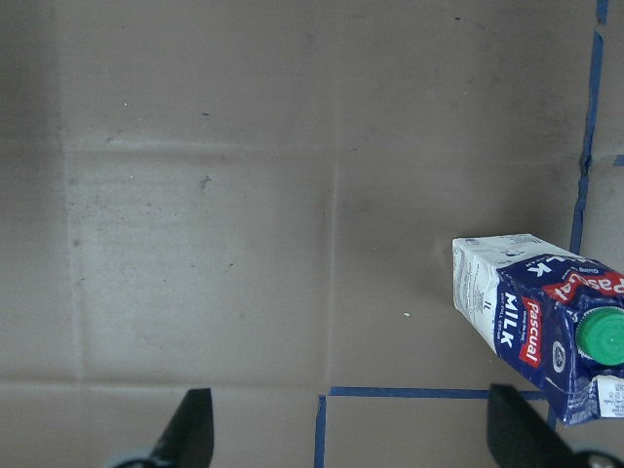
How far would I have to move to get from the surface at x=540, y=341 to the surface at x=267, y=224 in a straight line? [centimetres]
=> 24.7
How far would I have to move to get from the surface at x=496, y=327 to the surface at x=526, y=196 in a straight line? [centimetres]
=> 15.3
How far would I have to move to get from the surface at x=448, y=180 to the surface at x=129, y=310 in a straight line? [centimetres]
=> 33.0
